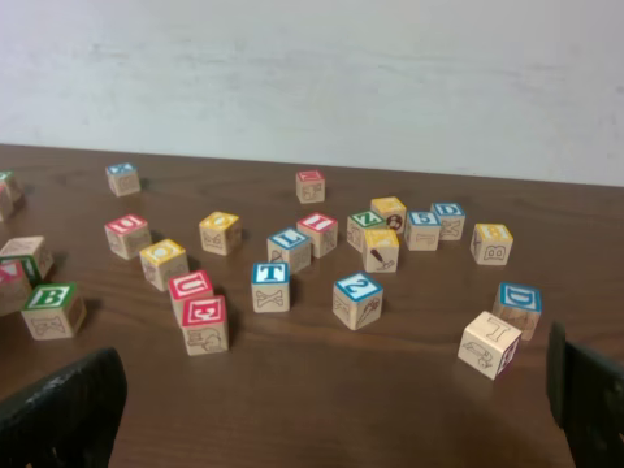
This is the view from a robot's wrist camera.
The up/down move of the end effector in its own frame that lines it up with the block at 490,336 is 12.0cm down.
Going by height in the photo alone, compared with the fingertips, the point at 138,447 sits lower.
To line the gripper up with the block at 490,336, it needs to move 11.1cm to the right.
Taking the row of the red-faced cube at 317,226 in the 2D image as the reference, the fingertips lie below it.
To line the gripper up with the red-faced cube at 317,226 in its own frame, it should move 1.7cm to the left and 9.6cm down.
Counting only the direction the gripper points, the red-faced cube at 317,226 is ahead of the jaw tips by 30.8cm.
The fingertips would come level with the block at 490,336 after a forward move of 17.0cm.
